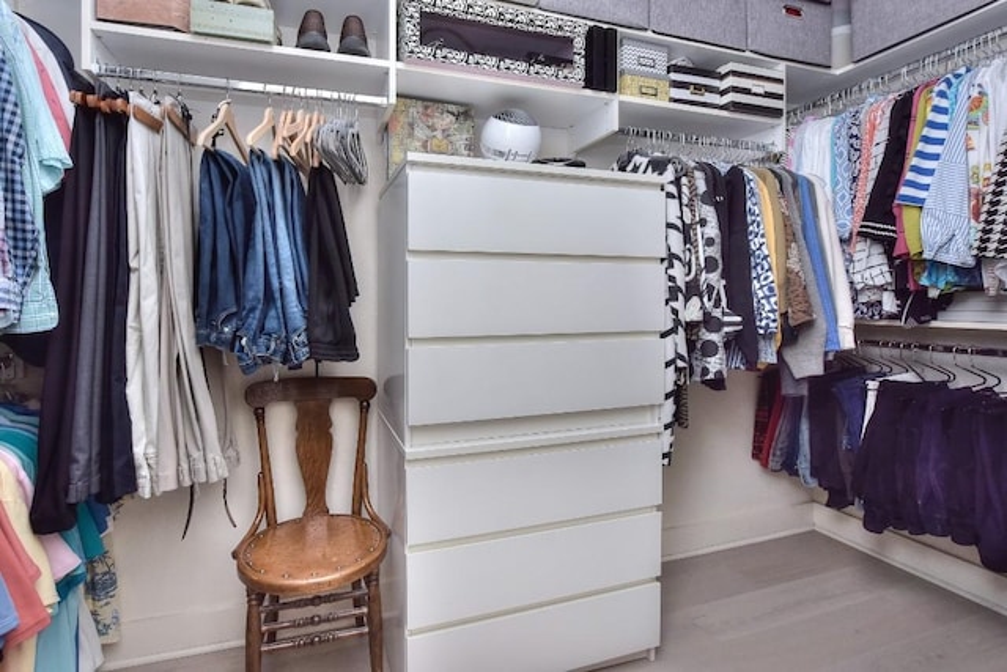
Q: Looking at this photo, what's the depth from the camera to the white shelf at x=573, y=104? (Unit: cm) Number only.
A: 223.0
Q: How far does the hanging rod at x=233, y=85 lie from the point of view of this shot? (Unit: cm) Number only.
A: 184.6
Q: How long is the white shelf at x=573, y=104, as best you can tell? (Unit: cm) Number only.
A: 131.1
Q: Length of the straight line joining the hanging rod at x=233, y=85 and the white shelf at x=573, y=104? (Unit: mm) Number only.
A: 1078
